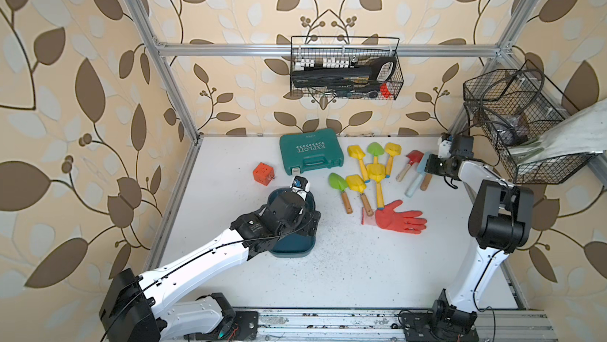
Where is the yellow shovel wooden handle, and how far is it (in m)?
(393, 150), 1.155 m
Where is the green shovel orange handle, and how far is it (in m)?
(374, 149), 1.172 m
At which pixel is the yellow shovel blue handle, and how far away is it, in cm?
(354, 151), 115.1 cm
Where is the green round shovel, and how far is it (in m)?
(335, 180), 1.059 m
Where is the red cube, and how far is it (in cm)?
(263, 173), 103.5 cm
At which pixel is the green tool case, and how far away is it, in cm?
(315, 149), 111.4 cm
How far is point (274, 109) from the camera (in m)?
1.151
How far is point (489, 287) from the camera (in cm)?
60.1
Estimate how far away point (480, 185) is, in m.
0.586
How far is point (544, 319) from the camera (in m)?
0.770
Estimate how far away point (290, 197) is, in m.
0.590
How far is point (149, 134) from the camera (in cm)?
94.4
